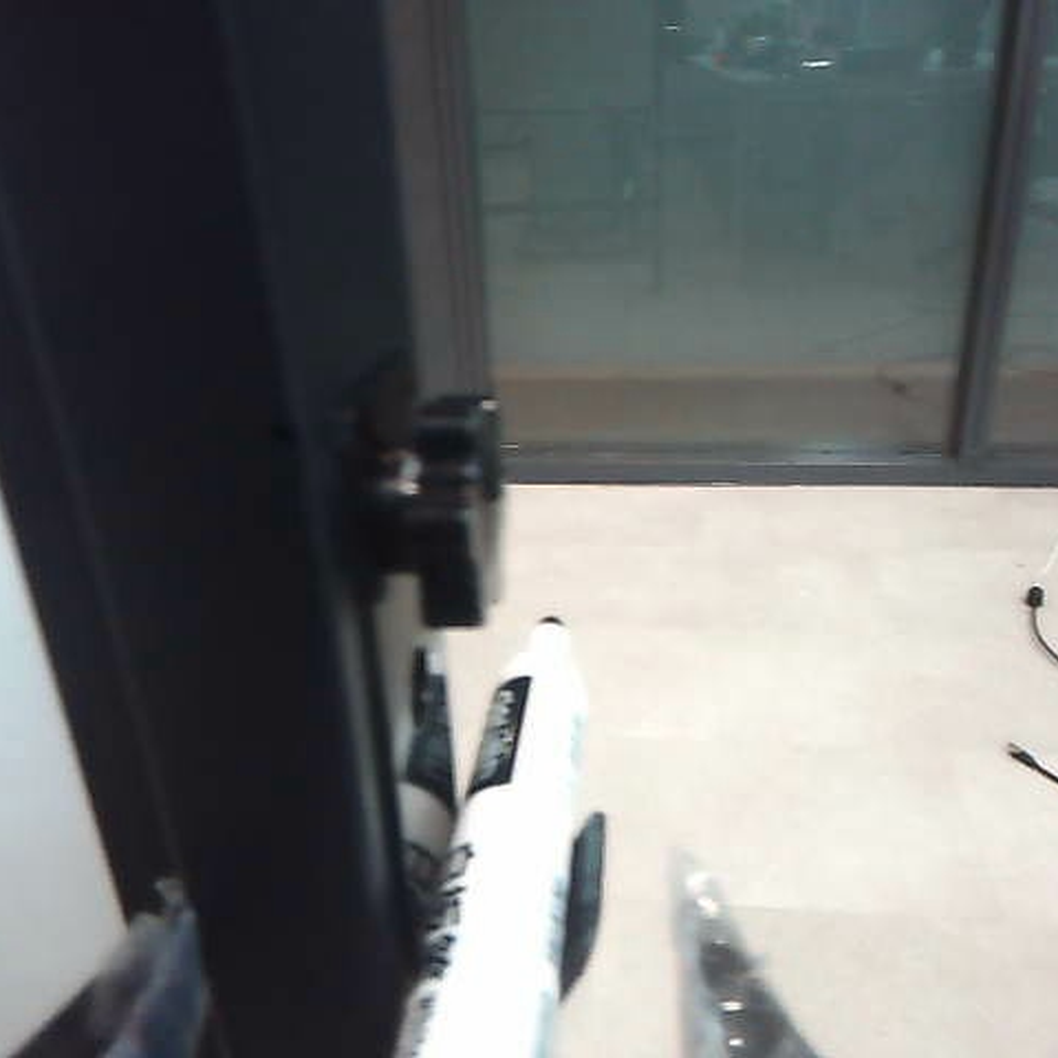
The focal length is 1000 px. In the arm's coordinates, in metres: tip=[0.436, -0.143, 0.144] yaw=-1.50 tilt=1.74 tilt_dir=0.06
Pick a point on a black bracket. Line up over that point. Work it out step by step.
Black bracket: at (444, 497)
Spot straight below the gripper: (441, 977)
Offset right in the image: about 0.002 m
Offset up in the image: about 0.007 m
Image right, in the arm's axes = (cos(yaw), sin(yaw)) = (cos(-1.50), sin(-1.50)) = (0.071, -0.997)
Image up, in the arm's axes = (-sin(yaw), cos(yaw)) = (0.997, 0.071)
Move = offset right * image right + offset up * image up = 0.002 * (0.071, -0.997) + 0.007 * (0.997, 0.071) = (0.007, -0.001) m
Goal = tip + move = (0.436, -0.143) + (0.007, -0.001) = (0.443, -0.144) m
Distance to move = sqrt(0.007^2 + (-0.001)^2) = 0.007 m
Already lined up (within 0.02 m)? 0.007 < 0.02, so yes
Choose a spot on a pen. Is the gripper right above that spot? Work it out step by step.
Pen: at (501, 880)
Spot straight below the gripper: (441, 977)
Offset right in the image: about 0.005 m
Offset up in the image: about 0.013 m
Image right, in the arm's axes = (cos(yaw), sin(yaw)) = (cos(-1.50), sin(-1.50)) = (0.071, -0.997)
Image up, in the arm's axes = (-sin(yaw), cos(yaw)) = (0.997, 0.071)
Move = offset right * image right + offset up * image up = 0.005 * (0.071, -0.997) + 0.013 * (0.997, 0.071) = (0.013, -0.004) m
Goal = tip + move = (0.436, -0.143) + (0.013, -0.004) = (0.449, -0.147) m
Distance to move = sqrt(0.013^2 + (-0.004)^2) = 0.014 m
Lined up (within 0.02 m)? 0.014 < 0.02, so yes
